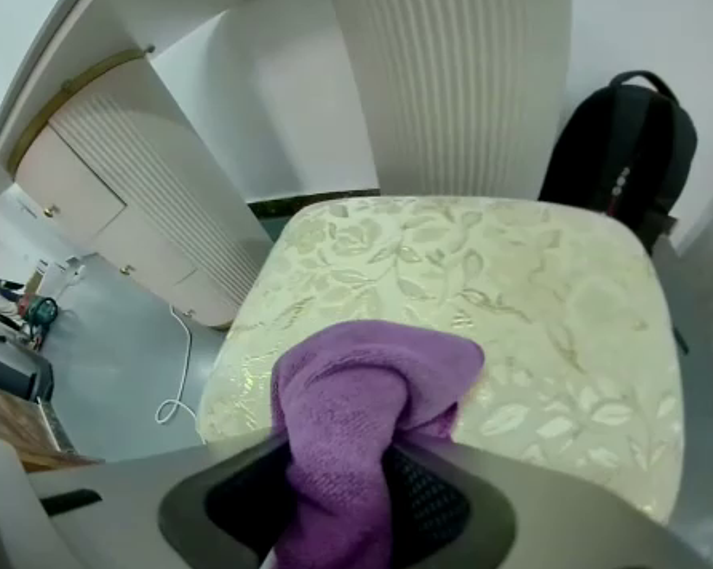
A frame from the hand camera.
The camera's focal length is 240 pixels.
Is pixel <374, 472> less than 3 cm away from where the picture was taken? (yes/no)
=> no
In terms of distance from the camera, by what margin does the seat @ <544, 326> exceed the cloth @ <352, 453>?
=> By about 4.4 cm.
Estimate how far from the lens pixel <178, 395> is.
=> Estimated at 60.7 cm.
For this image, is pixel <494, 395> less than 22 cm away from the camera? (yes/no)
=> yes
